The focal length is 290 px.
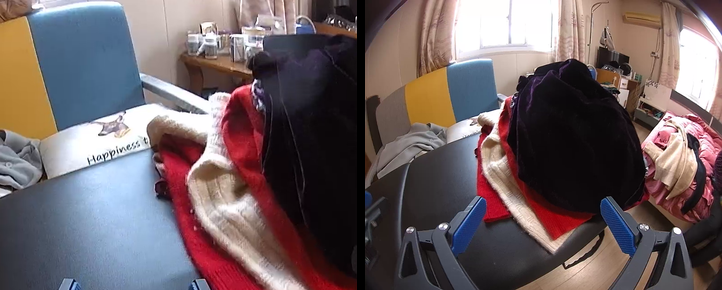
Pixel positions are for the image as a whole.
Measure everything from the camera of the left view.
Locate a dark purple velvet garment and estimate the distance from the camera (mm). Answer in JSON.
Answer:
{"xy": [348, 164], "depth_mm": 281}

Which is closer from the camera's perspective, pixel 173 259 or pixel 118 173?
pixel 173 259

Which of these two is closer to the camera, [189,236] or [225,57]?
[189,236]

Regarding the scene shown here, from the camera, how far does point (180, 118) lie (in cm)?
46.8

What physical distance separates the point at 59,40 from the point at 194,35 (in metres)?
0.71

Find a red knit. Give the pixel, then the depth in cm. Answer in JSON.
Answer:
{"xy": [206, 241], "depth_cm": 34.6}

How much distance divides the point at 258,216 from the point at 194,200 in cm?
8.6

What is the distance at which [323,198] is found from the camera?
288 millimetres

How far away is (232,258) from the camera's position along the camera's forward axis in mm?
320

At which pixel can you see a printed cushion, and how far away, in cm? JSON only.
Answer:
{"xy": [103, 145], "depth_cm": 74.9}

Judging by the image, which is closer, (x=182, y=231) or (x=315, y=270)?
(x=315, y=270)

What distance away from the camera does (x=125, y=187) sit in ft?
1.50

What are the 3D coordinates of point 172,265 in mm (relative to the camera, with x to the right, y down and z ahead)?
(-5, 147, 324)

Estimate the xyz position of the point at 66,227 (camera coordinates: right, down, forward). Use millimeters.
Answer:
(-169, 121, 389)

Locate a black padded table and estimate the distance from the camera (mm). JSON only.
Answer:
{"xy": [66, 238], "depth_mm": 369}

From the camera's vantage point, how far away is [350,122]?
0.29 metres

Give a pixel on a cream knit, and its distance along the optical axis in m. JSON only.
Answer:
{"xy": [237, 220], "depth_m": 0.330}

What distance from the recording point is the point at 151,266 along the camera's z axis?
324 mm

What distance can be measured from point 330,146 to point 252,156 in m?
0.10

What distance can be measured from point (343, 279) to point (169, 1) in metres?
1.44

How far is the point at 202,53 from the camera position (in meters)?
1.38

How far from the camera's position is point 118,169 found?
0.50 metres
